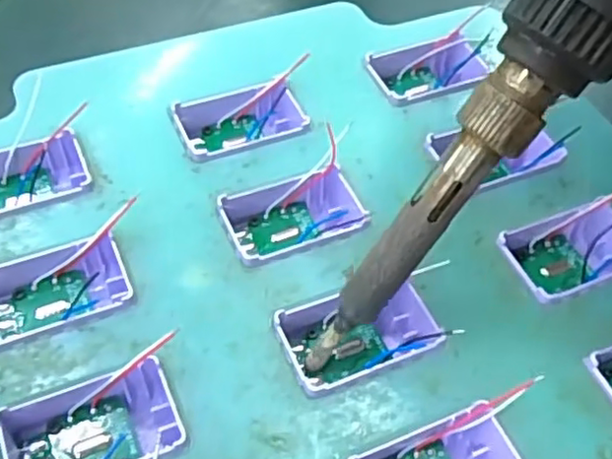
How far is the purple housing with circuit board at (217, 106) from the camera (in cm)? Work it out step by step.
Edges: (178, 134), (300, 104)
Physical size ≈ 3.2 cm
Size in pixels = √((300 − 178)² + (134 − 104)²) = 126 px
Focal length ≈ 650 px
Depth = focal length × physical size ÷ size in pixels = 650 × 3.2 ÷ 126 = 16.5 cm
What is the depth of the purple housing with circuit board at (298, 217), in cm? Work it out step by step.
Edges: (227, 235), (353, 190)
Physical size ≈ 3.1 cm
Size in pixels = √((353 − 227)² + (235 − 190)²) = 134 px
Depth = focal length × physical size ÷ size in pixels = 650 × 3.1 ÷ 134 = 15.0 cm
